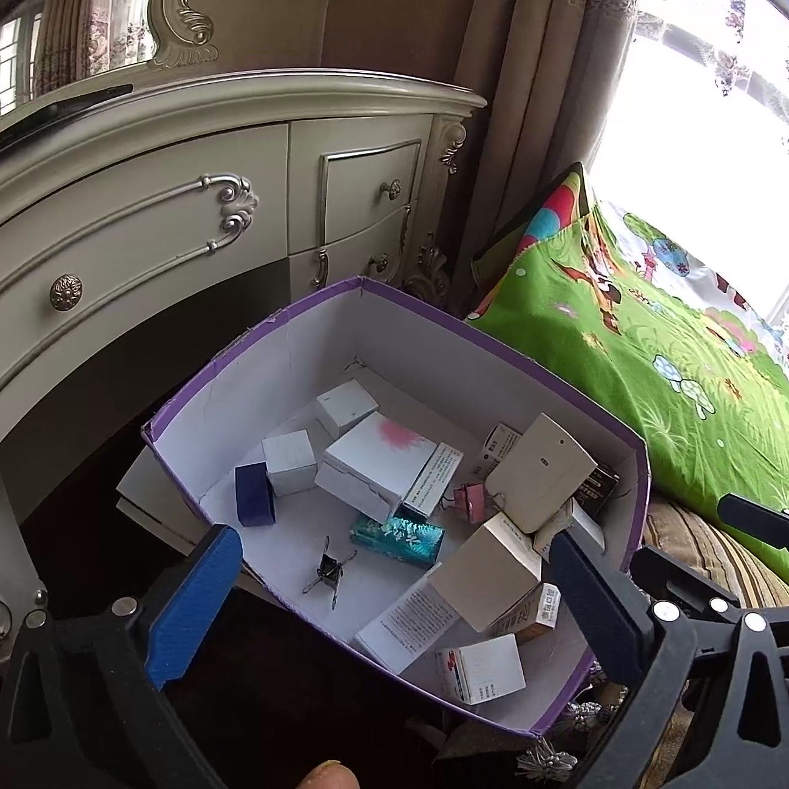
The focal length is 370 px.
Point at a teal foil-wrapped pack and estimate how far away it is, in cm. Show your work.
Pixel: (397, 539)
Endpoints: (356, 519), (440, 548)
Size in pixels = sqrt((440 - 356)**2 + (548 - 519)**2) = 89 px
True size ~ 6.9 cm
Depth = focal length * true size / size in pixels = 370 * 6.9 / 89 = 28.7 cm
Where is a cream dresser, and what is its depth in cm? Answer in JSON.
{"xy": [157, 201], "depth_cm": 21.2}
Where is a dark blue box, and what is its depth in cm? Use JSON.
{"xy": [255, 502], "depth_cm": 27.9}
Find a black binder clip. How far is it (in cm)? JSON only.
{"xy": [329, 572], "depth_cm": 26.2}
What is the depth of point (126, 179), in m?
0.178
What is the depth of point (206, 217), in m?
0.259
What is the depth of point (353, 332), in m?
0.379
